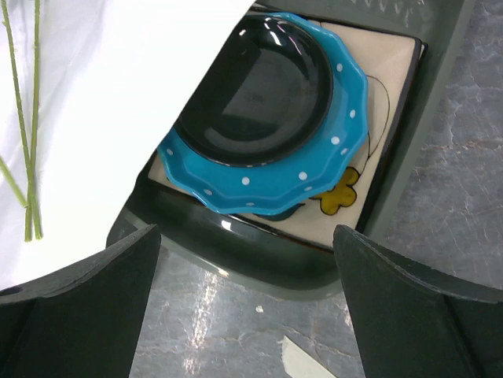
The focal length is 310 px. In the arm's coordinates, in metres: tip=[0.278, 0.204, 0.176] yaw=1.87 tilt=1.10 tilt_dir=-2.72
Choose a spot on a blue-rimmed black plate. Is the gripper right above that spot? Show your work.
Blue-rimmed black plate: pixel (346, 134)
Spot straight below the gripper: (284, 245)
Gap right in the picture ≈ 0.061 m
Gap up in the picture ≈ 0.093 m
Picture right, in the arm's axes = (cos(yaw), sin(yaw)) = (cos(1.87), sin(1.87)) = (-0.295, 0.956)
Picture up, in the arm's axes = (-sin(yaw), cos(yaw)) = (-0.956, -0.295)
Move = gap right * picture right + gap up * picture up = 0.061 * (-0.295, 0.956) + 0.093 * (-0.956, -0.295) = (-0.107, 0.031) m
Target = tip + move = (0.278, 0.204) + (-0.107, 0.031) = (0.171, 0.235) m
Distance to move = sqrt((-0.107)^2 + 0.031^2) = 0.111 m
Lined up (within 0.02 m)? 0.111 >= 0.02, so no
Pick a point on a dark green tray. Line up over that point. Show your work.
Dark green tray: pixel (409, 149)
Spot straight below the gripper: (284, 245)
Gap right in the picture ≈ 0.104 m
Gap up in the picture ≈ 0.068 m
Picture right, in the arm's axes = (cos(yaw), sin(yaw)) = (cos(1.87), sin(1.87)) = (-0.295, 0.956)
Picture up, in the arm's axes = (-sin(yaw), cos(yaw)) = (-0.956, -0.295)
Move = gap right * picture right + gap up * picture up = 0.104 * (-0.295, 0.956) + 0.068 * (-0.956, -0.295) = (-0.096, 0.079) m
Target = tip + move = (0.278, 0.204) + (-0.096, 0.079) = (0.182, 0.283) m
Distance to move = sqrt((-0.096)^2 + 0.079^2) = 0.124 m
Lined up before moving (within 0.02 m)? 0.124 >= 0.02, so no
